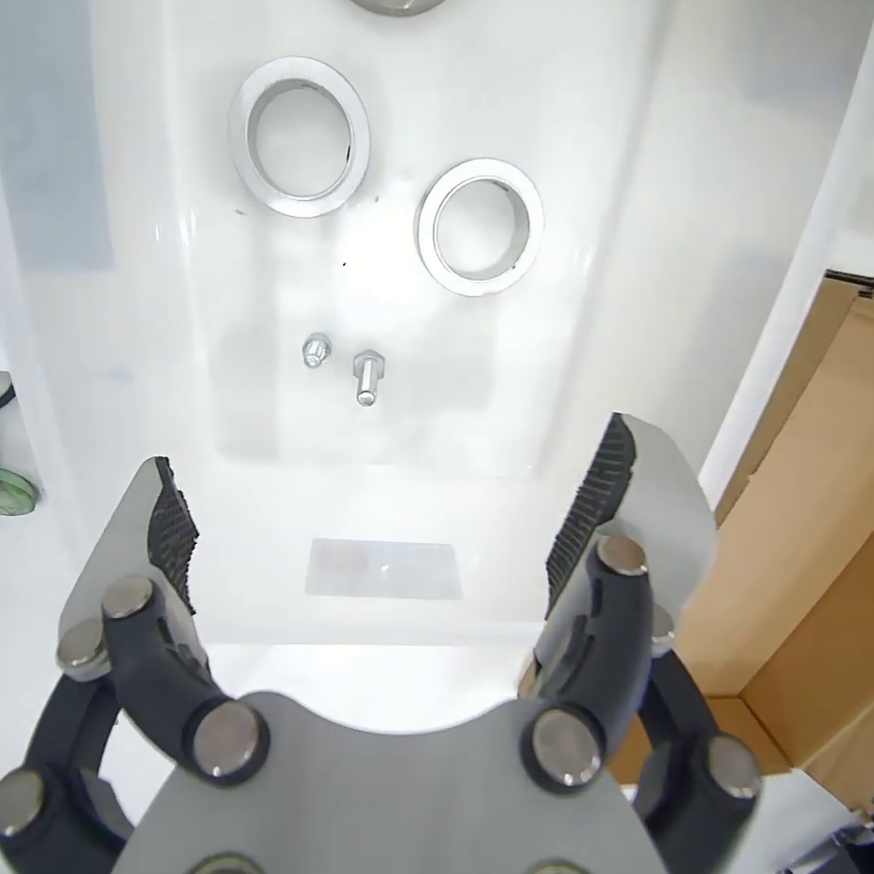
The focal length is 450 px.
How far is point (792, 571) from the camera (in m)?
0.290
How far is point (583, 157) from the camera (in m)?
0.172
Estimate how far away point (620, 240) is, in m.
0.188
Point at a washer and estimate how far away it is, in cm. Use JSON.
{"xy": [284, 74], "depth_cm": 14.4}
